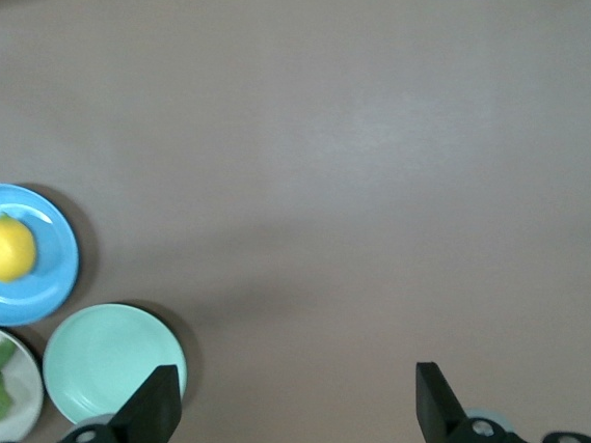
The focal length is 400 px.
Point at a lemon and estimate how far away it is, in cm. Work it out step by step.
Location: (10, 248)
Edges: (14, 219), (14, 280)
Apparent span = 280 - 219 = 61 px
Real span ~ 8.3 cm
Depth = focal length * real span / apparent span = 400 * 8.3 / 61 = 54.4 cm
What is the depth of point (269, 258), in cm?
57.9
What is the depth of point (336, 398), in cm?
60.4
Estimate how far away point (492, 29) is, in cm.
54.7
